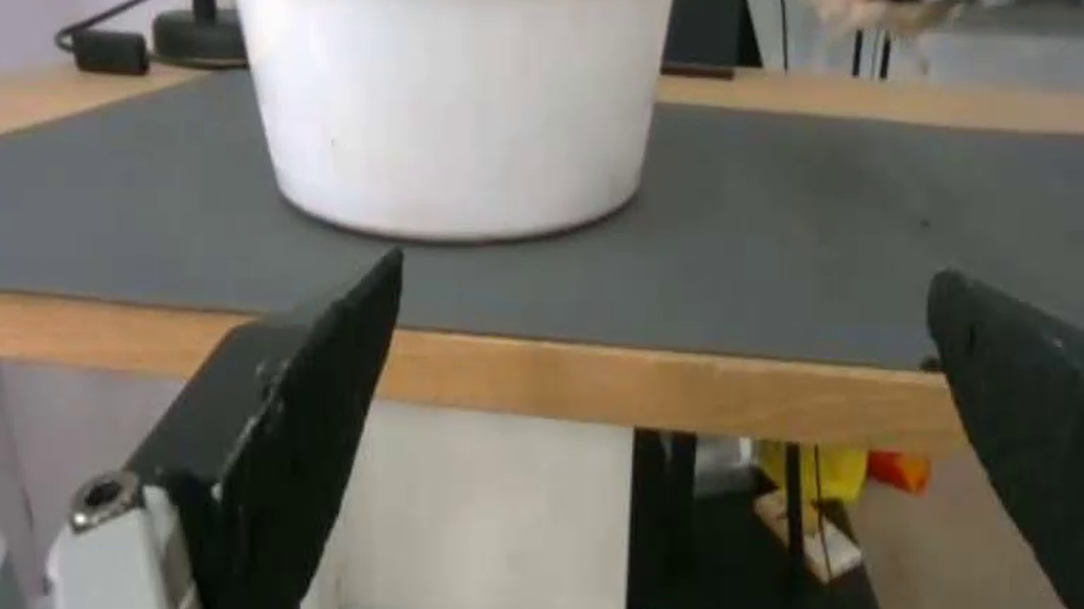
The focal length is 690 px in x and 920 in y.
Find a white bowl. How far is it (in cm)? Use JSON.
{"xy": [452, 97], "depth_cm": 28.3}
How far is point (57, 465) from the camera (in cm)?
107.7
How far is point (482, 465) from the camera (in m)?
1.076
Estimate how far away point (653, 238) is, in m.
0.345
